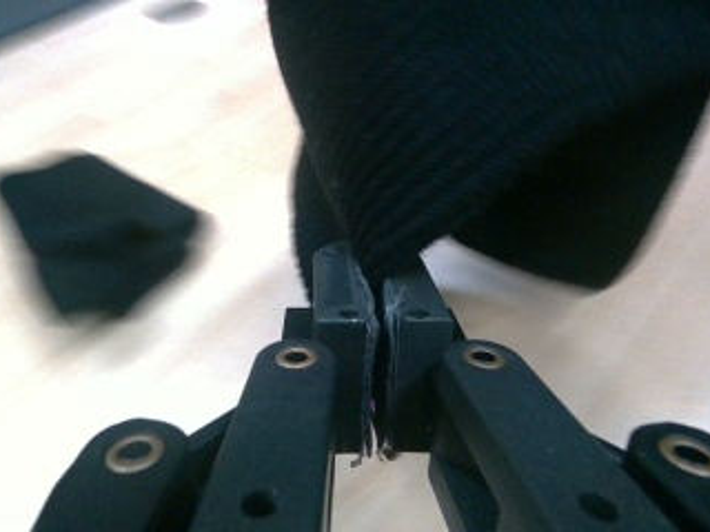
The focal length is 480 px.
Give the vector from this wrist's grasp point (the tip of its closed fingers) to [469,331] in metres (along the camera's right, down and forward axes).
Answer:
(0.044, 0.018, 0.079)

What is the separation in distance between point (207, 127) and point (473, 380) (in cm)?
27.9

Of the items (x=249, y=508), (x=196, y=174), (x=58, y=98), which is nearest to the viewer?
(x=249, y=508)

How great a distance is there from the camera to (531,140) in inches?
4.10

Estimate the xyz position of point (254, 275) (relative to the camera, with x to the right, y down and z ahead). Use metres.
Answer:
(-0.047, 0.005, 0.219)

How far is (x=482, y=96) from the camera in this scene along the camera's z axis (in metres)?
0.104

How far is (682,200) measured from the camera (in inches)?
9.11

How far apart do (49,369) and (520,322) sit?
194mm

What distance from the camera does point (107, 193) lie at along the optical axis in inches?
8.67

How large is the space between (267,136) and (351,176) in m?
0.214

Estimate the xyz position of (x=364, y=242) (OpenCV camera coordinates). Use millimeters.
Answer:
(2, -5, 95)

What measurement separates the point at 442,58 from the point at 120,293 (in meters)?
0.156

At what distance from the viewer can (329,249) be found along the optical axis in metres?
0.119

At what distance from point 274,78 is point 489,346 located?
0.305 metres

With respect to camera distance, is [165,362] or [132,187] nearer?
[165,362]

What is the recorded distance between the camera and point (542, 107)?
0.104m

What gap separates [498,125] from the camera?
10.4 cm

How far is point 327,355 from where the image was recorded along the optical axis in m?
0.075

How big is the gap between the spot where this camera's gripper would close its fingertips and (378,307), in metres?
0.018

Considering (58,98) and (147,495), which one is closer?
(147,495)

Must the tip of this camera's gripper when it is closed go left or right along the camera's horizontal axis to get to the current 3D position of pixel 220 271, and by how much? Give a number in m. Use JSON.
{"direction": "left", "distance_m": 0.064}

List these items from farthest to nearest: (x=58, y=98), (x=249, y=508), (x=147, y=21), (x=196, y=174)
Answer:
(x=147, y=21) → (x=58, y=98) → (x=196, y=174) → (x=249, y=508)

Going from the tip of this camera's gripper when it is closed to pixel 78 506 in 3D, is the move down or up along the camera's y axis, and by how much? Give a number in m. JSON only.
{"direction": "down", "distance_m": 0.018}

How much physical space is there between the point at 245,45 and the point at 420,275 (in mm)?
349

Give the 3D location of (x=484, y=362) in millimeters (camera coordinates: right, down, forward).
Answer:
(20, 15, 78)

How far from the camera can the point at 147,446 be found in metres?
0.059

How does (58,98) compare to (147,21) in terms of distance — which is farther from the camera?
(147,21)
